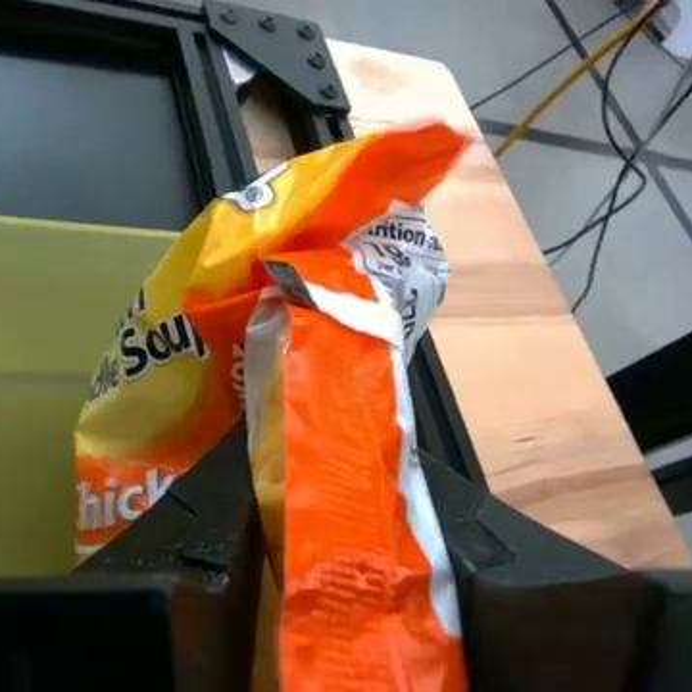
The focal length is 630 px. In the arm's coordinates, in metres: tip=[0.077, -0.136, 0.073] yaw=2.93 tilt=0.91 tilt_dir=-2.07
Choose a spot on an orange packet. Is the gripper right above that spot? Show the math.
Orange packet: at (302, 327)
Spot straight below the gripper: (193, 543)
Offset right in the picture ≈ -0.017 m, ignoring height (the point only appears right of the landing spot because of the viewpoint)
Offset up in the picture ≈ 0.003 m
Picture right, in the arm's axes = (cos(yaw), sin(yaw)) = (cos(2.93), sin(2.93)) = (-0.978, 0.210)
Picture up, in the arm's axes = (-sin(yaw), cos(yaw)) = (-0.210, -0.978)
Move = offset right × picture right + offset up × picture up = -0.017 × (-0.978, 0.210) + 0.003 × (-0.210, -0.978) = (0.016, -0.007) m
New position = tip + move = (0.077, -0.136) + (0.016, -0.007) = (0.093, -0.143) m
Length of the move = √(0.016² + (-0.007)²) = 0.017 m
Lined up (within 0.02 m)? 0.017 < 0.02, so yes
